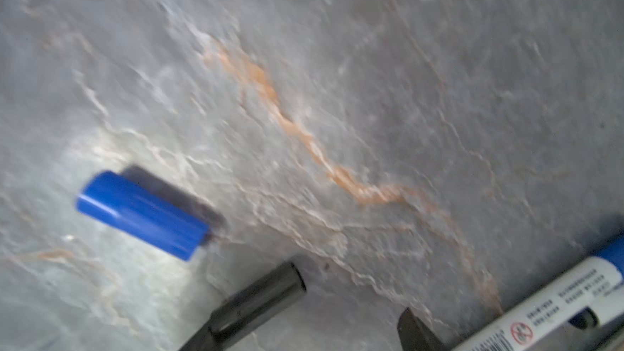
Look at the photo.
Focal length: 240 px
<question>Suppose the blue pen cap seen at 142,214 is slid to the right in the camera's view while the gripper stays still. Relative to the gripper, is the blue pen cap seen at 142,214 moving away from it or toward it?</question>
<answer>Toward it.</answer>
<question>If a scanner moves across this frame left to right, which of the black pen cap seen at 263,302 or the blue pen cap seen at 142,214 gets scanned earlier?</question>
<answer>The blue pen cap.</answer>
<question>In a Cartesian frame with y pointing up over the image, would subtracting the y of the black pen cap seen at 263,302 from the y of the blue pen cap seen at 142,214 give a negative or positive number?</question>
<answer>Positive.</answer>
